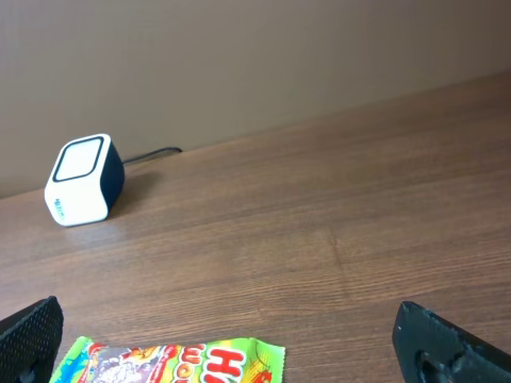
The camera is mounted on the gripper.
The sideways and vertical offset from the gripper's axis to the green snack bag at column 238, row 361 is 1 centimeter to the right and 13 centimeters down.
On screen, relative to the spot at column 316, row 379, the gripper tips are higher.
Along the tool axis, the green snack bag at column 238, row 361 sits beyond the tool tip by 9 centimeters.
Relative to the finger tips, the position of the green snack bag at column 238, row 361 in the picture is lower.
